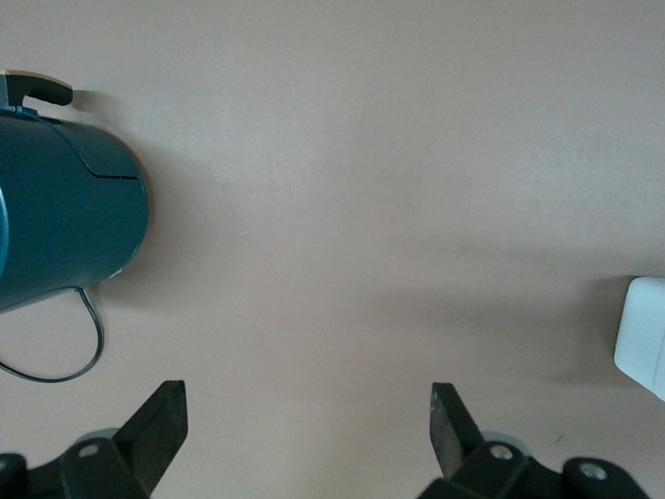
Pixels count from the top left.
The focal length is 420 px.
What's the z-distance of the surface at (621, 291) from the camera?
59.2 centimeters.
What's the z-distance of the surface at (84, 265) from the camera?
47.5 centimeters.
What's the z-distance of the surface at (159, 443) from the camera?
13.1 centimeters.
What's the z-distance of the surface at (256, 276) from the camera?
61.1 centimeters.
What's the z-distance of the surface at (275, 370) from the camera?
63.0 centimeters.
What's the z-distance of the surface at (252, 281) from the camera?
61.3 centimeters.
